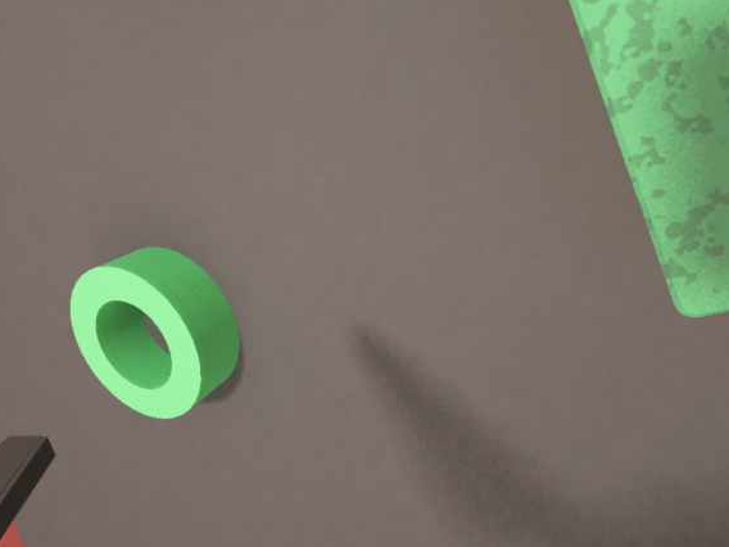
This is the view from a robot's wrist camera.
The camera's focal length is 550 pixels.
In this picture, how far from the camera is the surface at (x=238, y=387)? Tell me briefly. It's roughly 19.3cm from the lens.
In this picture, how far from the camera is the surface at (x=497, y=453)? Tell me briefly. It's roughly 15.5cm from the lens.
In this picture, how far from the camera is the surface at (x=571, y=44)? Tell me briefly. It's roughly 11.2cm from the lens.
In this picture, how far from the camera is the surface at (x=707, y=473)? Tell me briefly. It's roughly 13.1cm from the lens.
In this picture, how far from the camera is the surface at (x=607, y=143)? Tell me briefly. It's roughly 11.5cm from the lens.
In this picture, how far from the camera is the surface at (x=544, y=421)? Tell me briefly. It's roughly 14.5cm from the lens.
